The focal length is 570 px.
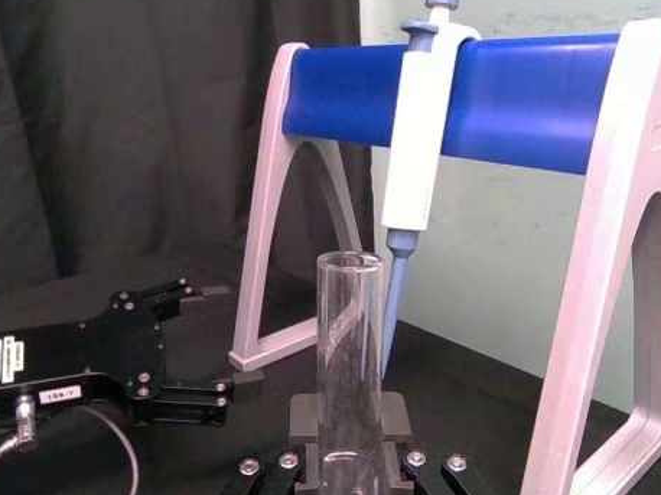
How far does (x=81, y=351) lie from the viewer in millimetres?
316

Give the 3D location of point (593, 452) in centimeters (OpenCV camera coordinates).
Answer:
(18.2, 14.2, 40.2)

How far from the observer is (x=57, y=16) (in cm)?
65.0

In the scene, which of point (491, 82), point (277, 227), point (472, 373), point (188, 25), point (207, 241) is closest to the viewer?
point (491, 82)

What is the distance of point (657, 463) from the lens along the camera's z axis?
38.7 centimetres

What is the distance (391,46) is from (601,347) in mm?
225

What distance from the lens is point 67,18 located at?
656mm

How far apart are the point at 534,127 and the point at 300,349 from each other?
32.1cm

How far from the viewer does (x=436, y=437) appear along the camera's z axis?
1.386 ft

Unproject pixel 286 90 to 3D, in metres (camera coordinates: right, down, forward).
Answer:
(-0.036, -0.129, 0.461)

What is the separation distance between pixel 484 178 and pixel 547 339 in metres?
0.245

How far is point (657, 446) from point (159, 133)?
654 mm

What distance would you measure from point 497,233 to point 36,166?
0.625m

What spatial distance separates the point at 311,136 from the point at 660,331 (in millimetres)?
270

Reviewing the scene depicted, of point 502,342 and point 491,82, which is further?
point 502,342

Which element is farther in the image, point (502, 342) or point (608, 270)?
point (502, 342)

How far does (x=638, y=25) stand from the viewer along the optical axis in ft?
0.868

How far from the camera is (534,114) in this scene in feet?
0.991

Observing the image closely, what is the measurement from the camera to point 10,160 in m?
0.652

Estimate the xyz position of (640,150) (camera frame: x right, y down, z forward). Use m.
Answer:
(0.140, -0.044, 0.261)

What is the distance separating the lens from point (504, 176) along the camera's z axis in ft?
2.596

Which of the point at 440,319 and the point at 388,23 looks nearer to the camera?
the point at 388,23

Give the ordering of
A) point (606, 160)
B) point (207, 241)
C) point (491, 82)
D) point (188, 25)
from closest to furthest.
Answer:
point (606, 160) → point (491, 82) → point (188, 25) → point (207, 241)
